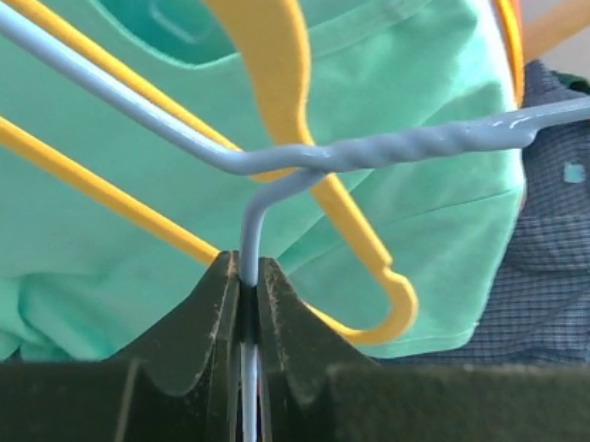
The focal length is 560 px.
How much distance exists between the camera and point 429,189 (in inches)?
11.58

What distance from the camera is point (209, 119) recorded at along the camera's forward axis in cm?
27.1

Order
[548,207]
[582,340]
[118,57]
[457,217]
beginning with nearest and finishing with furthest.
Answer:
[118,57] < [457,217] < [582,340] < [548,207]

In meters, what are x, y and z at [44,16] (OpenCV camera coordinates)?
(-0.103, -0.084, 0.217)

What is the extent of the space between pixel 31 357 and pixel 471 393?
550mm

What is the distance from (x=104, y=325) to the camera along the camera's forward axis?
0.450 metres

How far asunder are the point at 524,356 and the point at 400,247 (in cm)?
27.8

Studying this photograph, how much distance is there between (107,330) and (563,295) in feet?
1.334

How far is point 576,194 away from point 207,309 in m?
0.540

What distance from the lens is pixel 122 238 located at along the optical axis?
34.7 centimetres

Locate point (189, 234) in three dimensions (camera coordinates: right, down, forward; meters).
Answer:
(-0.062, 0.008, 0.321)

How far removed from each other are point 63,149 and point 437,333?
0.852 feet

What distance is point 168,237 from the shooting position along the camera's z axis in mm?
320

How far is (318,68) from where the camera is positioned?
0.251m

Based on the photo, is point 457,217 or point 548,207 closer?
point 457,217

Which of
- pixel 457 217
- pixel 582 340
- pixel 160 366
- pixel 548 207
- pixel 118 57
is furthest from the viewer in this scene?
pixel 548 207

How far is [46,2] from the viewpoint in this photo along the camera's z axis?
0.740 ft

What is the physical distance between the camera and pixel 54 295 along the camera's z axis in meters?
0.454

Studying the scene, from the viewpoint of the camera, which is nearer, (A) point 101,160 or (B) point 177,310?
(B) point 177,310

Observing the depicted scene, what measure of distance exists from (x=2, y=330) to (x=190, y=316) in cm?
48.4

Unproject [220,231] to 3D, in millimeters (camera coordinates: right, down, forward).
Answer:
(-43, 6, 316)

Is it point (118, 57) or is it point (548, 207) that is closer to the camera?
point (118, 57)

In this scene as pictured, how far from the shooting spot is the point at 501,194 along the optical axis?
29.1cm
